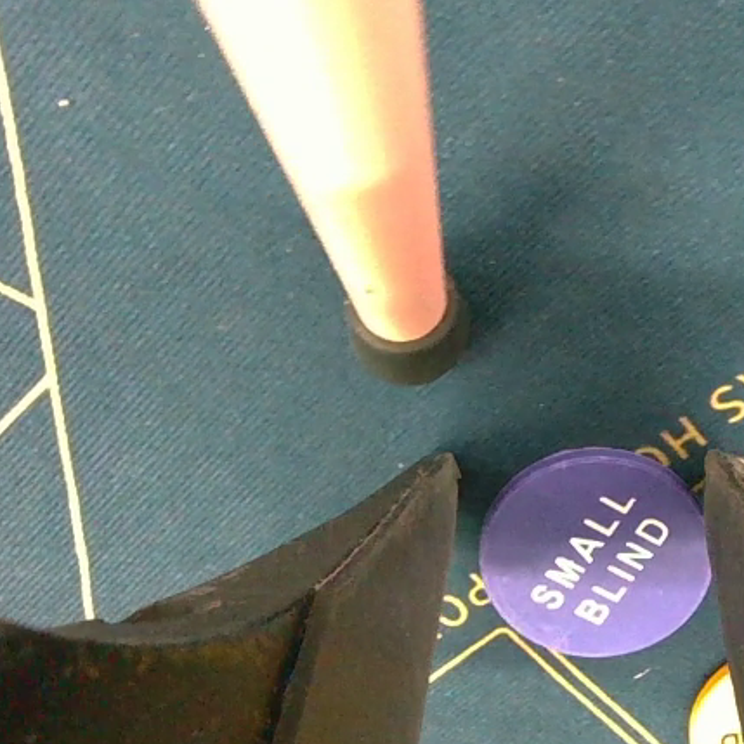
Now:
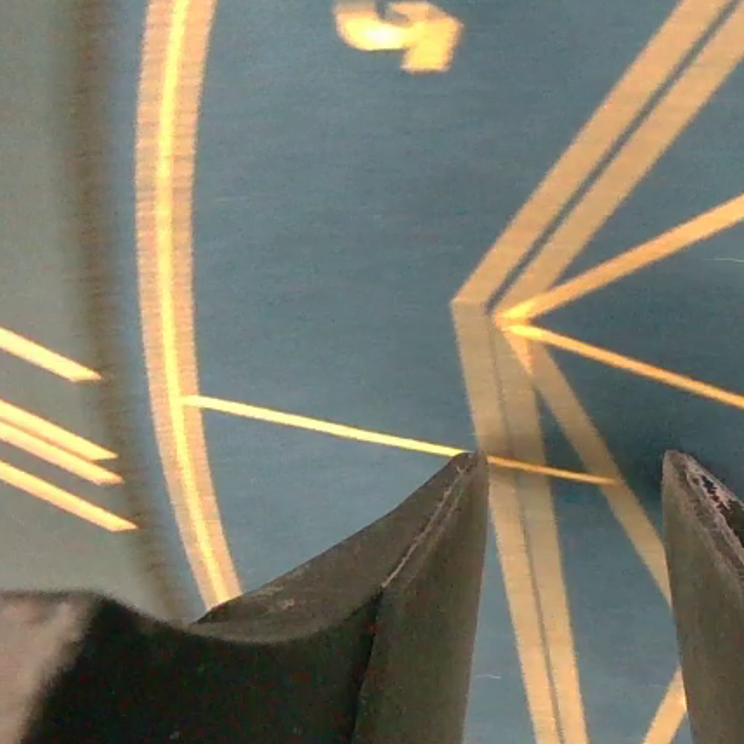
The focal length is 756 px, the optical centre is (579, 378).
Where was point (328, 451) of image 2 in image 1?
out of view
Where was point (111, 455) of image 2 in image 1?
out of view
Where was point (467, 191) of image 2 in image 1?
out of view
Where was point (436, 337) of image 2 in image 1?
out of view
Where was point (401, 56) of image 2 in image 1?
out of view
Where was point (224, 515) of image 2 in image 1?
out of view
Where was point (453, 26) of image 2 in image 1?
out of view
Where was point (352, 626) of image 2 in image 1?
on the gripper
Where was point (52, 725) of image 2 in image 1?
on the gripper
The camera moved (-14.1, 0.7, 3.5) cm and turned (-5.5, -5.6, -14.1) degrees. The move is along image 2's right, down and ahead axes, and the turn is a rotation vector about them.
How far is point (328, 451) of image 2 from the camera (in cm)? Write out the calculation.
Match in image 1: out of view, so can't triangulate
Depth by eye ≈ 16.4 cm
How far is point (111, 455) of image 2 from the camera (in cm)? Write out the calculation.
Match in image 1: out of view, so can't triangulate
Depth by eye ≈ 17.8 cm
